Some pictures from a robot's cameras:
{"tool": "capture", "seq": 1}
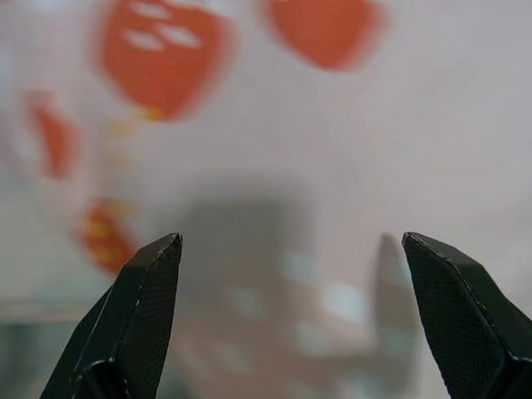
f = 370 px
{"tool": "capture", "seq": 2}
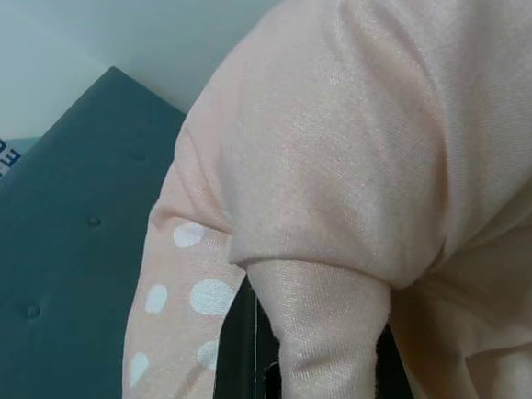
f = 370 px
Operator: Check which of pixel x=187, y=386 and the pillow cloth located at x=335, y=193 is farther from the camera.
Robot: pixel x=187, y=386
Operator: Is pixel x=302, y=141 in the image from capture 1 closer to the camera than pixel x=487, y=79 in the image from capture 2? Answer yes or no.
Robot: no
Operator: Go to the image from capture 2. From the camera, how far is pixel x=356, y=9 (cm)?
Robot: ~7.4cm
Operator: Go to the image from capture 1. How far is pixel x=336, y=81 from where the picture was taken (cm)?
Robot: ~14.2cm
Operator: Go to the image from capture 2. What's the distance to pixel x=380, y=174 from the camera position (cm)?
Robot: ~6.5cm
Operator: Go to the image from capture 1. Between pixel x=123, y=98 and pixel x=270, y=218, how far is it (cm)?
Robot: ~9.4cm
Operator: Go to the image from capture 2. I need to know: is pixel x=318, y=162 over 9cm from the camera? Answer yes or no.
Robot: no
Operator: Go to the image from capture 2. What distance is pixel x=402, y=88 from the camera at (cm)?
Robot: ~6.9cm
